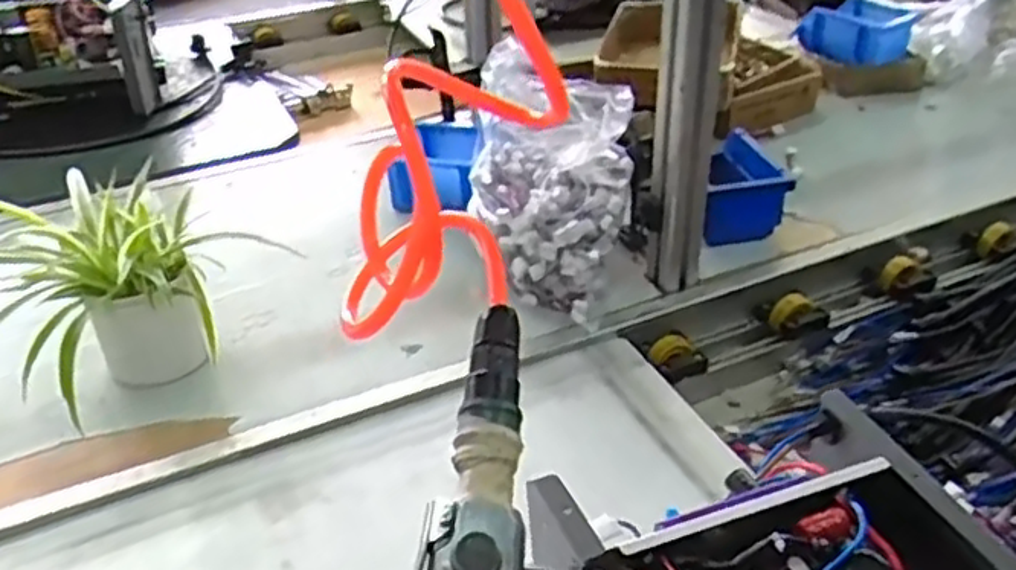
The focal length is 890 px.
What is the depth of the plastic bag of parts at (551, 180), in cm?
85.4
